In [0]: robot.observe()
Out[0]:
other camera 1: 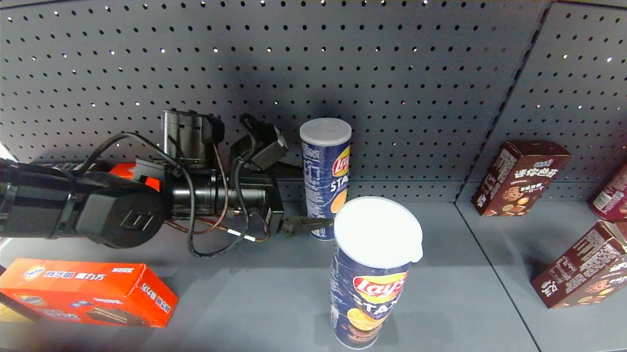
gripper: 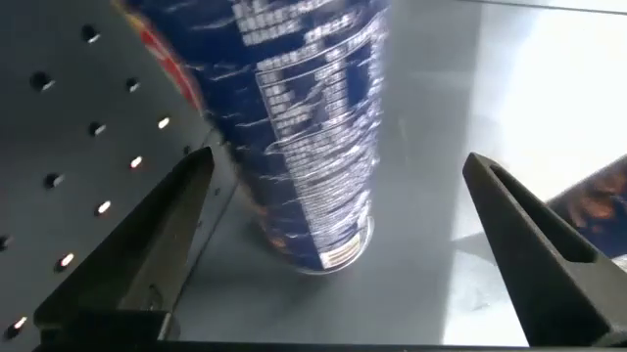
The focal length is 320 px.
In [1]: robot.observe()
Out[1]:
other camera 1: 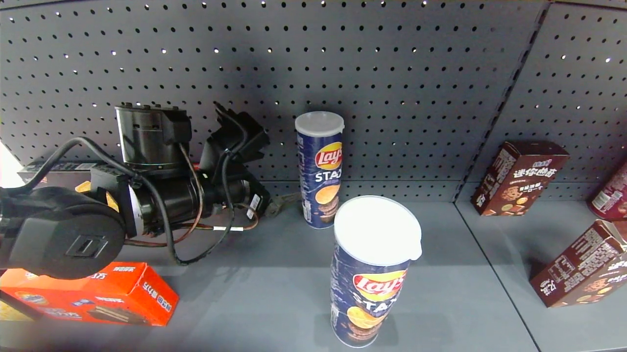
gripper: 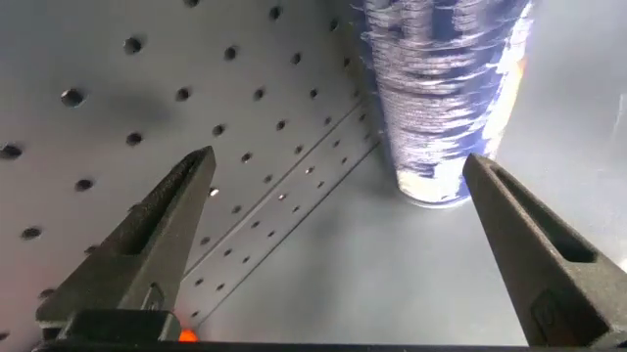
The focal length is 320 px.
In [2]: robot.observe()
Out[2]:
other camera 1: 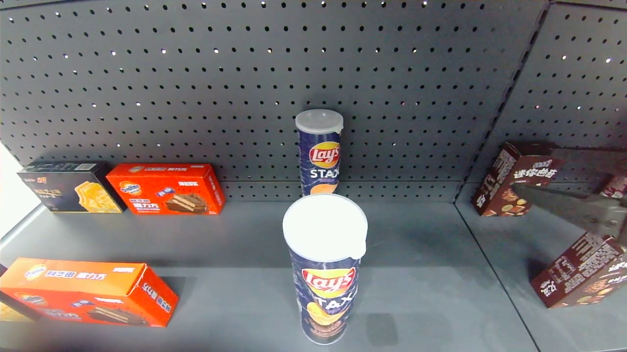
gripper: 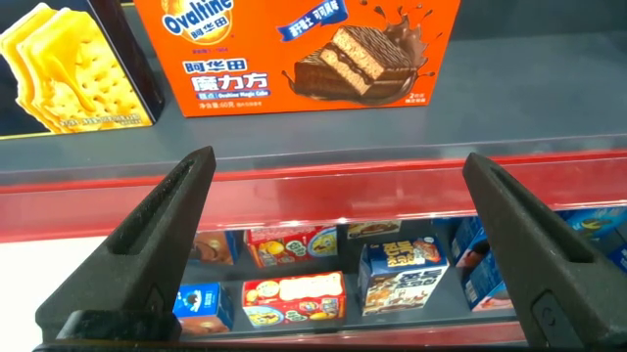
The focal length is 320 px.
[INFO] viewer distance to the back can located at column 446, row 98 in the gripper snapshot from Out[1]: 5.2 inches
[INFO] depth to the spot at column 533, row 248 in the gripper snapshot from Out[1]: 3.3 inches
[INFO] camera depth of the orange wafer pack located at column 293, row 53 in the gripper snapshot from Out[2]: 7.7 inches
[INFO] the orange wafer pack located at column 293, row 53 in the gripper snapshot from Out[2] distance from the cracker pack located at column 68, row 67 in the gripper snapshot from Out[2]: 5.3 inches
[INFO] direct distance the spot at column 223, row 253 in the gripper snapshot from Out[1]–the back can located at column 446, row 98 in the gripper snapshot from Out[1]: 6.0 inches
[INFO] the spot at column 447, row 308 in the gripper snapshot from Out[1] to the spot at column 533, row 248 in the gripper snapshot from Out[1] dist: 4.6 inches
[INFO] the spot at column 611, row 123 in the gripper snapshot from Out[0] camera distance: 9.5 inches
